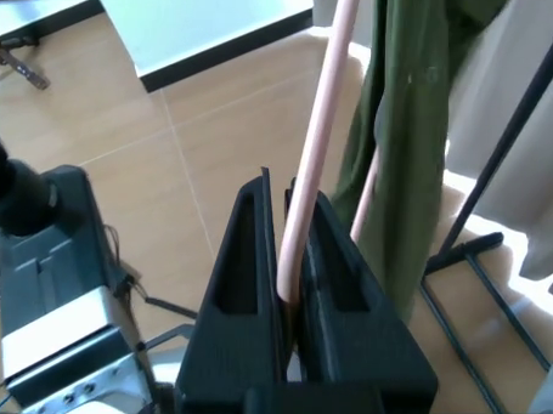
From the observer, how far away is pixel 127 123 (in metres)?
1.643

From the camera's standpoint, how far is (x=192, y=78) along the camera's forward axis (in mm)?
1690

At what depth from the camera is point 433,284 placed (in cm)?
107.7

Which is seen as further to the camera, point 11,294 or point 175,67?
point 175,67

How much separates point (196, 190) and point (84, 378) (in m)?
1.013

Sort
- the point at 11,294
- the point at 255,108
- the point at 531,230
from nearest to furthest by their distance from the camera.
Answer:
the point at 11,294, the point at 531,230, the point at 255,108

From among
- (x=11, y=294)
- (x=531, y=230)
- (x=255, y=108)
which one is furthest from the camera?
(x=255, y=108)

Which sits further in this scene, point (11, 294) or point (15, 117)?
point (15, 117)

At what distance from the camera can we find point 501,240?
3.564 ft

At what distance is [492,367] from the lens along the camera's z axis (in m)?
0.961

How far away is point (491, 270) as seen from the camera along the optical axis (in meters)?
1.059

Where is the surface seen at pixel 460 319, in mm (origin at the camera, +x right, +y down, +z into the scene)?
(464, 287, 1023)

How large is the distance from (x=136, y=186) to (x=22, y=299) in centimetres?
104.4

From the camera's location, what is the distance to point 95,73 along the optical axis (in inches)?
73.04

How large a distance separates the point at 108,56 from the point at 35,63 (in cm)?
46.2

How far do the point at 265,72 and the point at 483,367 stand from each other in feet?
4.125

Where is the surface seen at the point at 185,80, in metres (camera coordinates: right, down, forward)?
(-0.398, -0.552, 1.695)

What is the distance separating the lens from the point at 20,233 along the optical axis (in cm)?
48.4

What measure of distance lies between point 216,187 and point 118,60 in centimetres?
98.3

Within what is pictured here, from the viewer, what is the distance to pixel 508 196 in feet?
3.236

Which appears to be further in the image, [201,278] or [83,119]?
[83,119]

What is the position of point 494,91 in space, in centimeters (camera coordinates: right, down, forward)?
(47.2, -25.1, 88.2)

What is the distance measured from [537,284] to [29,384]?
43.53 inches
